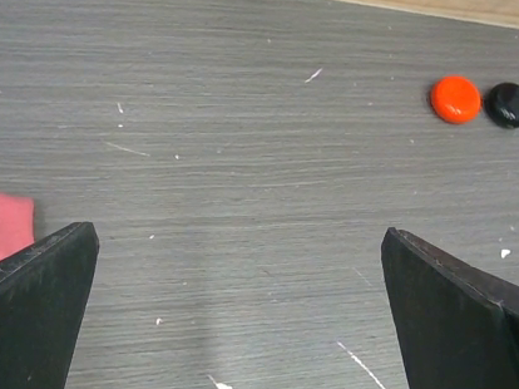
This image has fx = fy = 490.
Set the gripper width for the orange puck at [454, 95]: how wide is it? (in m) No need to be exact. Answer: 0.05 metres
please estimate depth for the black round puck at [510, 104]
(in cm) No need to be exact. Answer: 48 centimetres
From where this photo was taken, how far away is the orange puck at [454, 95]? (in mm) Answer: 475 millimetres
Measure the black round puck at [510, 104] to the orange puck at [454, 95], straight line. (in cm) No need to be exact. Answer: 6 centimetres
